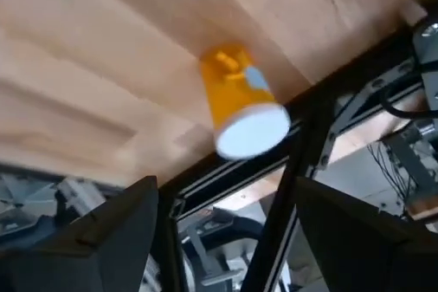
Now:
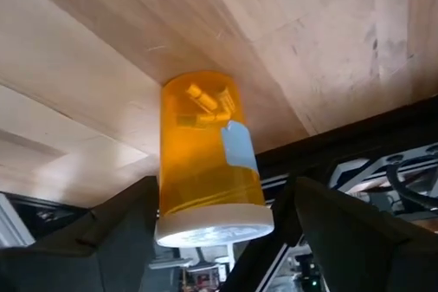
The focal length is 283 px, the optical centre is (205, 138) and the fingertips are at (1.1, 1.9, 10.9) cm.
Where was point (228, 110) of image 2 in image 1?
[245, 65]
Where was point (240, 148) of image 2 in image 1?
[257, 81]
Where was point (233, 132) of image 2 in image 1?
[252, 71]
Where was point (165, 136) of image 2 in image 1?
[209, 92]
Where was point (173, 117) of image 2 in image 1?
[210, 78]
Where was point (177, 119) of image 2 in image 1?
[213, 79]
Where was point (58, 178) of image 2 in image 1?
[130, 160]
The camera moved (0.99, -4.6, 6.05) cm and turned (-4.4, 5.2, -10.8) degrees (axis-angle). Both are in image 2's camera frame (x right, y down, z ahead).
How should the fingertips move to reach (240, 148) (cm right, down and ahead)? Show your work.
Same point in image 1: (257, 81)
Lens distortion: small
With the camera's turn undone = (257, 81) rotated by (4.4, -5.2, 10.8) degrees = (243, 68)
Shift in y = 68 - 148 = -80 px
Pixels from centre = 68 - 138 = -70 px
Depth = (focal length * move down - pixels from centre * move ahead) / shift = (283 * (-4.6) - (-70) * 6.05) / (-80) = (-1301.8 - (-423.5)) / (-80) = -878.3 / (-80) = 11.0 cm
Right of the camera = (x - centre x) * depth / focal length = (240 - 205) * 11.0 / 283 = 1.4 cm
Down from the camera = (y - centre y) * depth / focal length = (148 - 138) * 11.0 / 283 = 0.4 cm
From the fingertips = (right, down, depth) - fingertips = (1.4, 0.4, 11.0) - (1.1, 1.9, 10.9) = (0.3, -1.5, 0.1) cm
Between the fingers? maybe
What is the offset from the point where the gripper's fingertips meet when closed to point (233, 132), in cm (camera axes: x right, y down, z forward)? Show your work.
Same point in image 1: (252, 71)
Lens distortion: small
With the camera's turn undone = (252, 71) rotated by (4.4, -5.2, 10.8) degrees = (241, 56)
Shift in y = 56 - 132 = -76 px
Pixels from centre = 56 - 138 = -82 px
Depth = (focal length * move down - pixels from centre * move ahead) / shift = (283 * (-4.6) - (-82) * 6.05) / (-76) = (-1301.8 - (-496.1)) / (-76) = -805.7 / (-76) = 10.6 cm
Right of the camera = (x - centre x) * depth / focal length = (233 - 205) * 10.6 / 283 = 1.0 cm
Down from the camera = (y - centre y) * depth / focal length = (132 - 138) * 10.6 / 283 = -0.2 cm
From the fingertips = (right, down, depth) - fingertips = (1.0, -0.2, 10.6) - (1.1, 1.9, 10.9) = (-0.1, -2.1, -0.3) cm
Between the fingers? no
